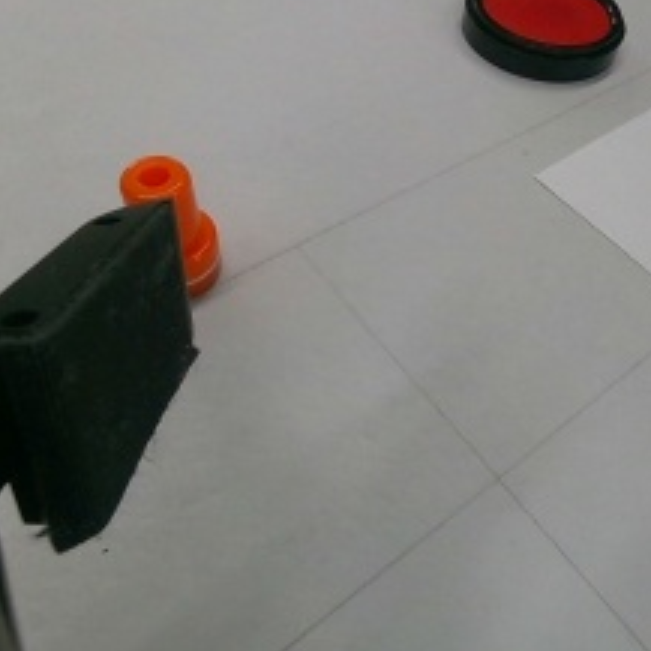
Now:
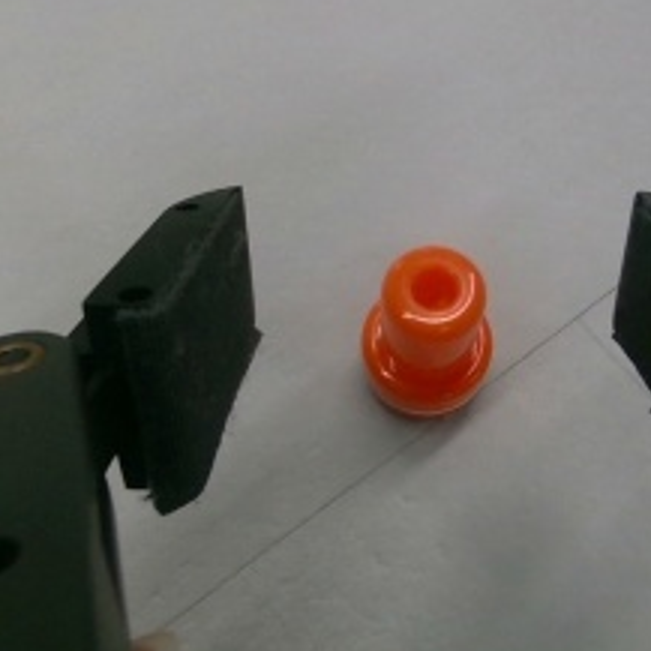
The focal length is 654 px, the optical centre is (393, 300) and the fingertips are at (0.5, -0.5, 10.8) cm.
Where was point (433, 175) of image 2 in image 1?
[211, 154]
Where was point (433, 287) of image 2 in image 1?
[157, 179]
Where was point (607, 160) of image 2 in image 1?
[342, 153]
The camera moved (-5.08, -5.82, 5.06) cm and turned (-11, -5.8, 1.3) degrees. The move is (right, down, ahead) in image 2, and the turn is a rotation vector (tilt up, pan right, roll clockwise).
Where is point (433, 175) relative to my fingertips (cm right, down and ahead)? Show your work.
Match in image 1: (211, 154)
Lens distortion: small
Corrected for the turn = (211, 154) rotated by (11, 5.8, -1.3) degrees = (267, 23)
Shift in x = 267 − 433 = -166 px
Pixels from centre = 267 − 393 = -126 px
Depth = (focal length × move right − pixels from centre × move ahead) ÷ shift = (654 × (-5.08) − (-126) × 5.06) ÷ (-166) = (-3322.32 − (-637.56)) ÷ (-166) = -2684.76 ÷ (-166) = 16.2 cm
Right of the camera = (x − centre x) × depth ÷ focal length = (433 − 393) × 16.2 ÷ 654 = 1.0 cm
Down from the camera = (y − centre y) × depth ÷ focal length = (175 − 300) × 16.2 ÷ 654 = -3.1 cm
Offset = (right, down, depth) − fingertips = (1.0, -3.1, 16.2) − (0.5, -0.5, 10.8) = (0.5, -2.6, 5.4) cm
If I closed now, would that point be between the fingertips? no
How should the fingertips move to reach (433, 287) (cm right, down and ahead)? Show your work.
Match in image 1: (157, 179)
Lens distortion: small
Corrected for the turn = (157, 179) rotated by (11, 5.8, -1.3) degrees = (215, 54)
Shift in y = 54 − 287 = -233 px
Pixels from centre = 54 − 300 = -246 px
Depth = (focal length × move down − pixels from centre × move ahead) ÷ shift = (654 × (-5.82) − (-246) × 5.06) ÷ (-233) = (-3806.28 − (-1244.76)) ÷ (-233) = -2561.52 ÷ (-233) = 11.0 cm
Right of the camera = (x − centre x) × depth ÷ focal length = (433 − 393) × 11.0 ÷ 654 = 0.7 cm
Down from the camera = (y − centre y) × depth ÷ focal length = (287 − 300) × 11.0 ÷ 654 = -0.2 cm
Offset = (right, down, depth) − fingertips = (0.7, -0.2, 11.0) − (0.5, -0.5, 10.8) = (0.2, 0.3, 0.2) cm
If I closed now, would that point be between the fingertips? yes
